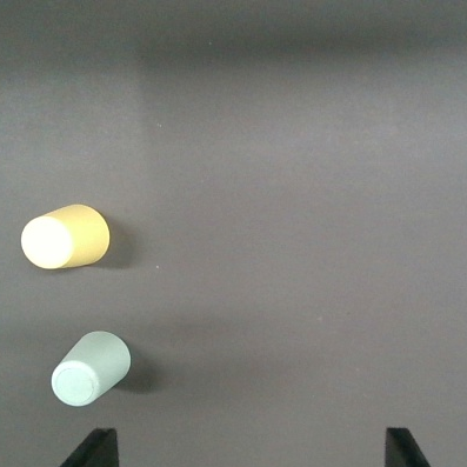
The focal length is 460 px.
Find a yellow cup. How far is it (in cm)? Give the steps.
Location: (66, 238)
Endpoints: (21, 246), (107, 229)
Size in the image = √((107 - 21)² + (246 - 229)²) = 88 px
Real size ≈ 10.1 cm
Depth = focal length × real size / size in the image = 460 × 10.1 / 88 = 52.8 cm
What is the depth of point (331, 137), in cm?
54.3
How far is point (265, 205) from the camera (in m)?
0.559
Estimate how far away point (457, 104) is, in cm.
53.4
